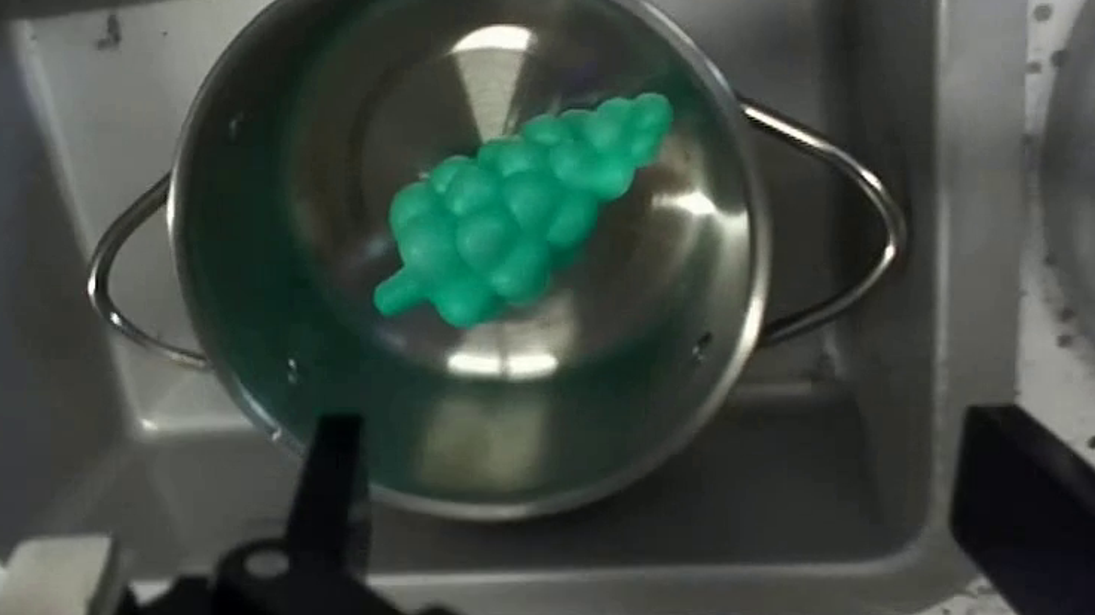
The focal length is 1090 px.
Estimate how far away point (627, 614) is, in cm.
25.1
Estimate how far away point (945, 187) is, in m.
0.205
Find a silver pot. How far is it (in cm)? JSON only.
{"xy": [442, 39], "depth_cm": 26.7}
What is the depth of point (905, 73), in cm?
21.2
